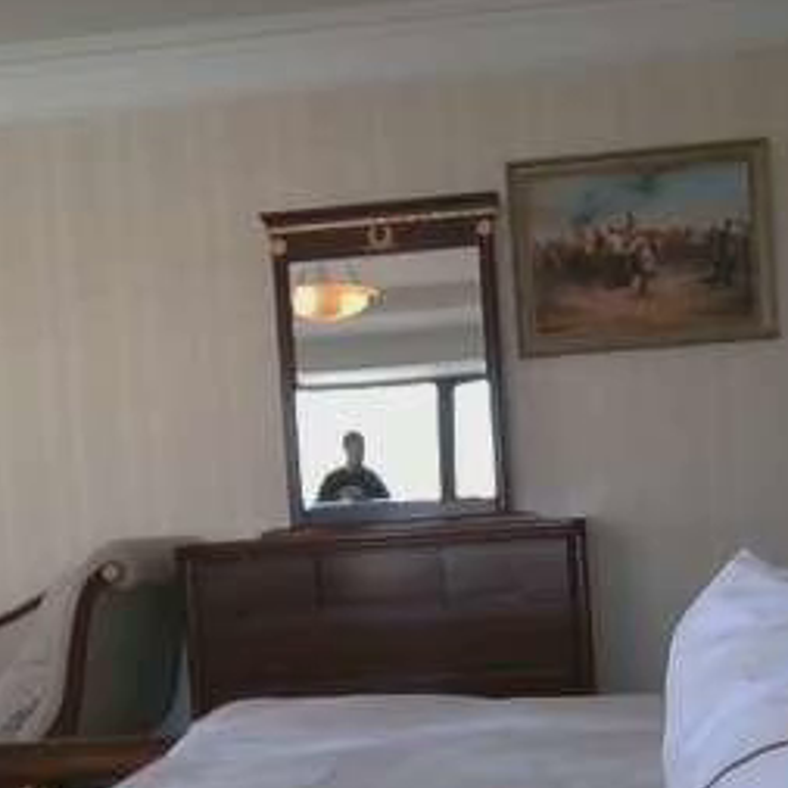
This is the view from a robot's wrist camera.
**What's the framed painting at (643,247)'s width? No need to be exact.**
Approx. 76 cm.

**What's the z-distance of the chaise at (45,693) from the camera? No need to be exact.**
Approx. 330 cm.

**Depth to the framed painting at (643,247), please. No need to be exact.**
Approx. 374 cm.

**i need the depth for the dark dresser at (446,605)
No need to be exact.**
Approx. 339 cm.

